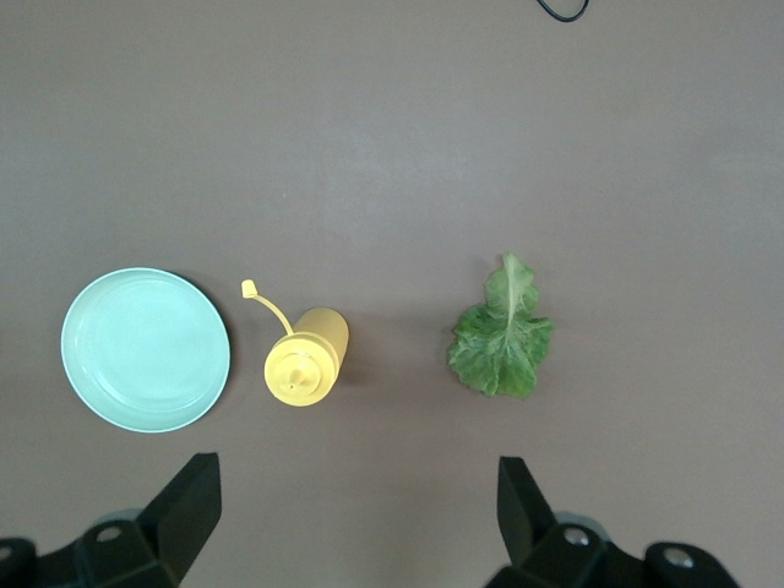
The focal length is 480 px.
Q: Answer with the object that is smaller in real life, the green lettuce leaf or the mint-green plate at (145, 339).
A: the green lettuce leaf
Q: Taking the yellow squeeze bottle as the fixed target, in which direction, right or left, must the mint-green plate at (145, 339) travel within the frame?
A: right
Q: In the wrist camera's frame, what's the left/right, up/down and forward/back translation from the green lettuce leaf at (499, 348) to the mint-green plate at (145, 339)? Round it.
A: left: 42 centimetres, up: 1 centimetre and forward: 1 centimetre
